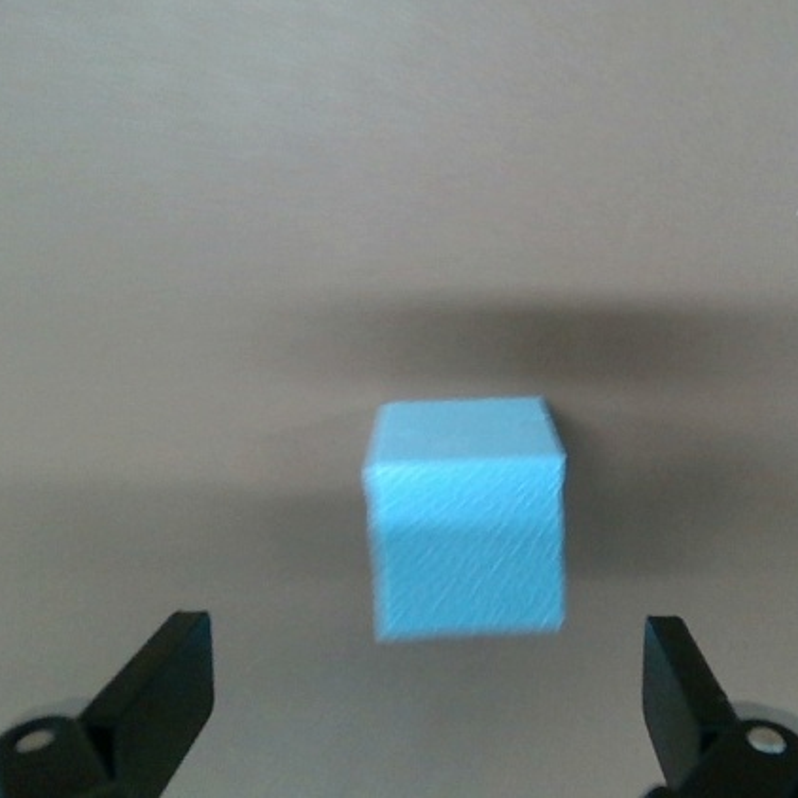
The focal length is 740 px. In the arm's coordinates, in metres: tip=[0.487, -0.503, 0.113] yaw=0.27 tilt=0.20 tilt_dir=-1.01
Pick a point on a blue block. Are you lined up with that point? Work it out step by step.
Blue block: at (460, 475)
Where the gripper would land: (430, 511)
Offset right in the picture ≈ 0.009 m
Offset up in the picture ≈ 0.011 m
Picture right, in the arm's axes = (cos(yaw), sin(yaw)) = (cos(0.27), sin(0.27)) = (0.964, 0.267)
Picture up, in the arm's axes = (-sin(yaw), cos(yaw)) = (-0.267, 0.964)
Move = offset right * picture right + offset up * picture up = 0.009 * (0.964, 0.267) + 0.011 * (-0.267, 0.964) = (0.006, 0.013) m
Target = tip + move = (0.487, -0.503) + (0.006, 0.013) = (0.493, -0.490) m
Distance to move = sqrt(0.006^2 + 0.013^2) = 0.014 m
Lined up (within 0.02 m)? 0.014 < 0.02, so yes
